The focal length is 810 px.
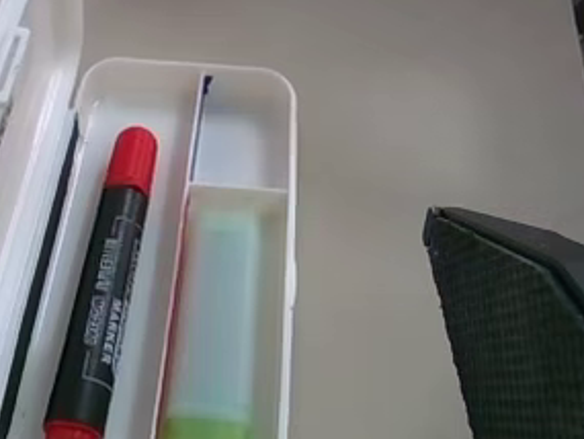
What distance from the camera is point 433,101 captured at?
0.327 m

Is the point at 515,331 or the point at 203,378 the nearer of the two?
the point at 515,331

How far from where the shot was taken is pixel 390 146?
31.2cm

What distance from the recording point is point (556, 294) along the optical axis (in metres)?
0.079

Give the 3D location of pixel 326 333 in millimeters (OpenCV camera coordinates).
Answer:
(10, 36, 265)

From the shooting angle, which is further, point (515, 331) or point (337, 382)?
point (337, 382)

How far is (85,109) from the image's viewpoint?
12.06 inches

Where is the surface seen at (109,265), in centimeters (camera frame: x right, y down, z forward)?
(-5.9, 1.5, 25.7)

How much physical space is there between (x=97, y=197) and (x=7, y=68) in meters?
0.097

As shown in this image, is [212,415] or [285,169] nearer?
[212,415]

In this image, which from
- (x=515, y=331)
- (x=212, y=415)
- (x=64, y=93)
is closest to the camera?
(x=515, y=331)

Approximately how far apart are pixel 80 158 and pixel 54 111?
0.066 feet

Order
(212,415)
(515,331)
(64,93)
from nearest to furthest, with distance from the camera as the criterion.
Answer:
1. (515,331)
2. (212,415)
3. (64,93)

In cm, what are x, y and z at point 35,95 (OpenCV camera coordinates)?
(-8.8, -4.3, 26.7)

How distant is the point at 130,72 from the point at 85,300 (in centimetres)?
10.7

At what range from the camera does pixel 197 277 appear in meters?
0.271

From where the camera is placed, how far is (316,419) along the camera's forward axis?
0.249 meters

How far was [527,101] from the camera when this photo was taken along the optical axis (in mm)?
331

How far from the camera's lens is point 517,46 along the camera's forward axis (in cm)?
35.0

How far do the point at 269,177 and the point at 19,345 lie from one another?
4.25 inches

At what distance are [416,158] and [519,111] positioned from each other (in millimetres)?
49

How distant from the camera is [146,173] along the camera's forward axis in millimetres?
284
